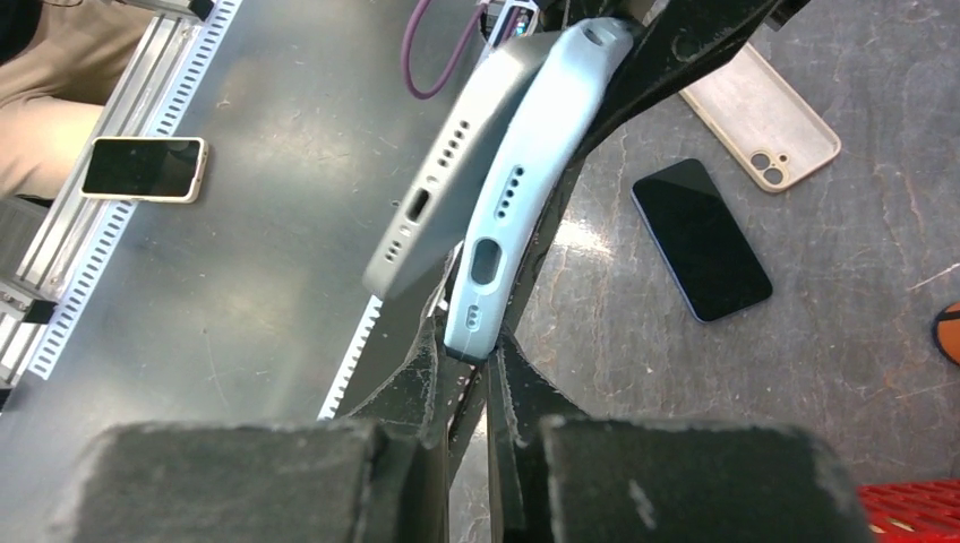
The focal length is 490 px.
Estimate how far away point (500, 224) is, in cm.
10.4
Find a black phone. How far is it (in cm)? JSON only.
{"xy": [718, 272], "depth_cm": 42.8}
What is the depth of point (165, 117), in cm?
60.7
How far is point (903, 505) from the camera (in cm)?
29.0
